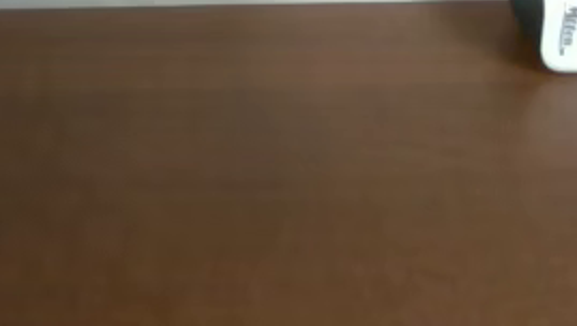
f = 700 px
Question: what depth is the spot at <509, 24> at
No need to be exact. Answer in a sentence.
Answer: The distance between the lens and the spot at <509, 24> is 0.58 meters.

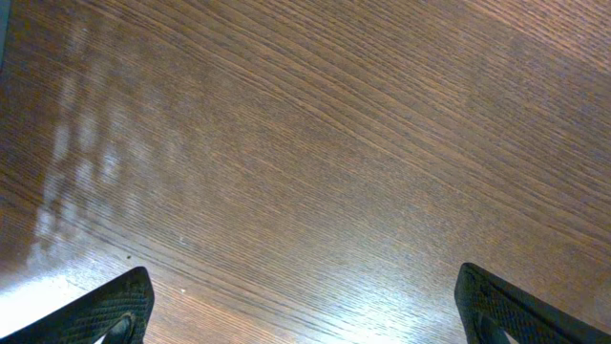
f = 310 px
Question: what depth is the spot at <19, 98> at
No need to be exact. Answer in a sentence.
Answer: The distance between the lens and the spot at <19, 98> is 0.23 meters.

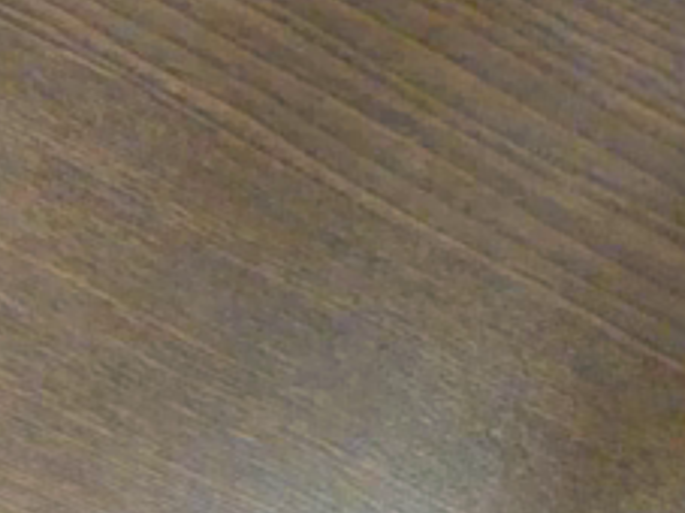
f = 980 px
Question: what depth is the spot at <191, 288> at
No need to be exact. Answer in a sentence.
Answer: The distance between the lens and the spot at <191, 288> is 0.22 meters.

